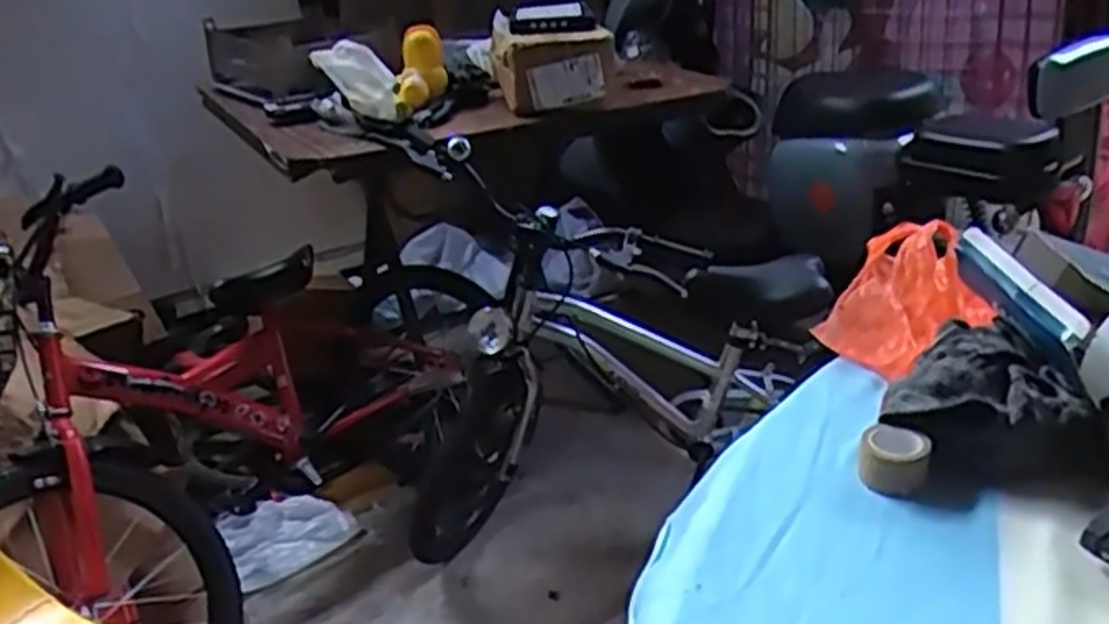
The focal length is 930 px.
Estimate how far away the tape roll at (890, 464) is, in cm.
52.2
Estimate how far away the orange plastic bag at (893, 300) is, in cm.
66.5
